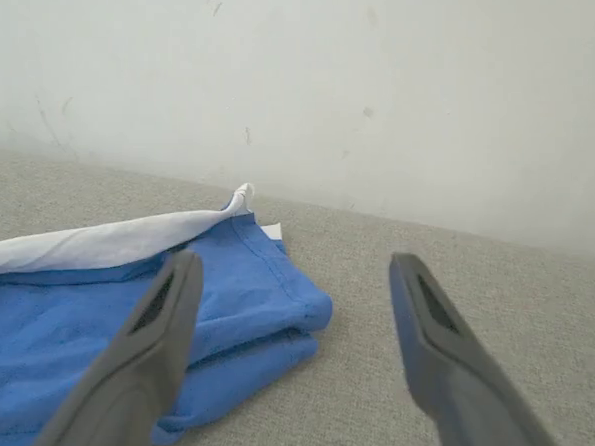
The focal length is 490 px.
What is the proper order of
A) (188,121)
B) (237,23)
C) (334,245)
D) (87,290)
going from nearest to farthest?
(87,290), (334,245), (237,23), (188,121)

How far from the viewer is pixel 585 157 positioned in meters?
0.455

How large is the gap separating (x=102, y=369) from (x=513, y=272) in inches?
13.19

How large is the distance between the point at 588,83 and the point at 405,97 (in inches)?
6.17

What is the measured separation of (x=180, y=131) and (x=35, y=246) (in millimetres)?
324

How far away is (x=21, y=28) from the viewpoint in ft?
1.794

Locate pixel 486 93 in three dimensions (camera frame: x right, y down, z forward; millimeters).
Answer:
(173, -119, 448)

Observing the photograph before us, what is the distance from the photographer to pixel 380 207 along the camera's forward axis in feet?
1.796

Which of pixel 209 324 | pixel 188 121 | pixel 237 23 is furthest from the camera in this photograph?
pixel 188 121

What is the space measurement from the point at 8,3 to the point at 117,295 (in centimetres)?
44.3

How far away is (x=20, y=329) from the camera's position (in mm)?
250

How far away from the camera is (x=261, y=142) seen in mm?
543

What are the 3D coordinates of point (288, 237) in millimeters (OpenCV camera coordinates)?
(-7, 11, 374)

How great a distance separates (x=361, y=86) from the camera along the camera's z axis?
0.478m

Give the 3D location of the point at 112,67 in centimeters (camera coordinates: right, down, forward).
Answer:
(-20.7, -17.4, 54.3)

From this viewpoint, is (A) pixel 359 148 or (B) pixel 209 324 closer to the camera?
(B) pixel 209 324

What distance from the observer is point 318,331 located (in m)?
0.287

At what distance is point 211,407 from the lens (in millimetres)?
226

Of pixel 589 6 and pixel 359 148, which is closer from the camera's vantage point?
pixel 589 6

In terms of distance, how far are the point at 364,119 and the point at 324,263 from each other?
0.678ft

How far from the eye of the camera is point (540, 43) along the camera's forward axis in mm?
411

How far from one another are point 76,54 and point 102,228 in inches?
14.13

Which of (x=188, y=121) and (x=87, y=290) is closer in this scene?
(x=87, y=290)
